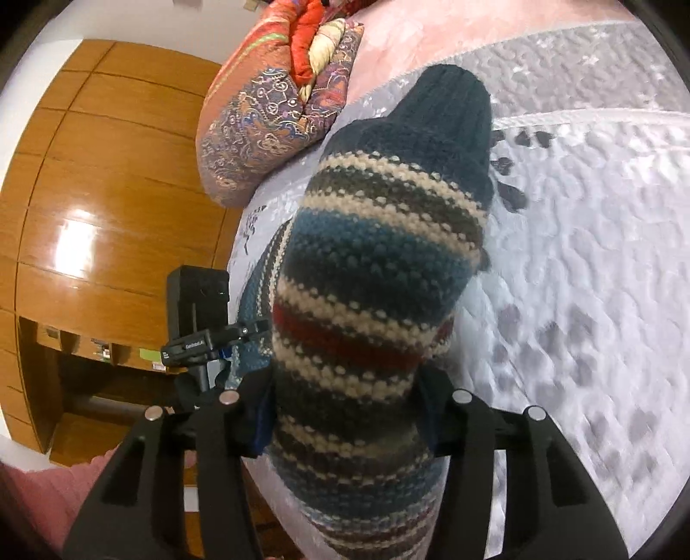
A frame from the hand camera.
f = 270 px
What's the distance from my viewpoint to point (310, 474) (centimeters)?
8.2
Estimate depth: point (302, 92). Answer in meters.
0.427
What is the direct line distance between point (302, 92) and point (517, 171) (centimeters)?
45.0
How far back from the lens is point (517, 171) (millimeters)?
171
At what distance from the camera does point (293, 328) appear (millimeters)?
92
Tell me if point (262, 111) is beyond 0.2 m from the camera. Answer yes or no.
Yes
